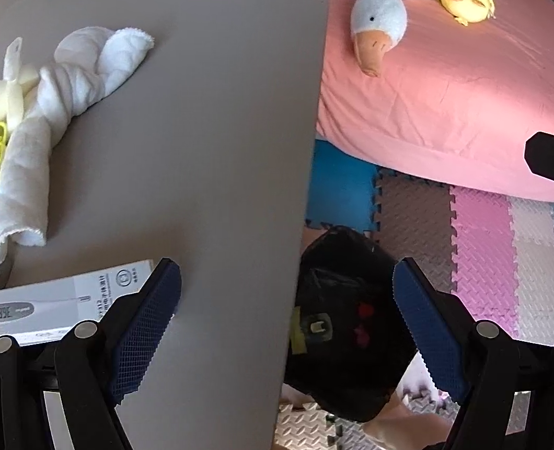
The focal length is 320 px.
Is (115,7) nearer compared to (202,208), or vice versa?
(202,208)

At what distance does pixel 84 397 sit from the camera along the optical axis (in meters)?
0.053

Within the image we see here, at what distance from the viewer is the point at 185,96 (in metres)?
0.216

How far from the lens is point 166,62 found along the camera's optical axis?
0.229 m

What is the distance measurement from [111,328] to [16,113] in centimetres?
17.8

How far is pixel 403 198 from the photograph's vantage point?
40.62 inches

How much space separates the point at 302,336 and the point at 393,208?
19.99 inches

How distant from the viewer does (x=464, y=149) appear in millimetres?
846

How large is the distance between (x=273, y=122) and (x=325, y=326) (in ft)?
2.410

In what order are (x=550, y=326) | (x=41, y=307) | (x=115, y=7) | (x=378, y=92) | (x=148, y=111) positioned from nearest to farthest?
1. (x=41, y=307)
2. (x=148, y=111)
3. (x=115, y=7)
4. (x=378, y=92)
5. (x=550, y=326)

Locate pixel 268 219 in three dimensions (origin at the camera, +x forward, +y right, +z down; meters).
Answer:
(0.186, -0.005, -0.003)

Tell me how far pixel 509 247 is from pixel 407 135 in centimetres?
61.4

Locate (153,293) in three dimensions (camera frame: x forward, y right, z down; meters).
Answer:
(0.096, -0.039, 0.023)

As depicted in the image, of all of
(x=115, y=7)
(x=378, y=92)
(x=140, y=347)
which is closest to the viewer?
(x=140, y=347)

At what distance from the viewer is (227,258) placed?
0.176 m

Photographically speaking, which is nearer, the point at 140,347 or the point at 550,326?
the point at 140,347

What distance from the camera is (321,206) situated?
1.021 m

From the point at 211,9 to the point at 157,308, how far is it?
0.289 m

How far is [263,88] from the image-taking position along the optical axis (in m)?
0.222

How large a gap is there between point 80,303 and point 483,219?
1222 millimetres

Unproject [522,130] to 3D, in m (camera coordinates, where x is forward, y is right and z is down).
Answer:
(0.722, 0.728, -0.256)

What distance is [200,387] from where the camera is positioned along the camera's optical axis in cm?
14.9

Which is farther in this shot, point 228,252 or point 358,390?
point 358,390
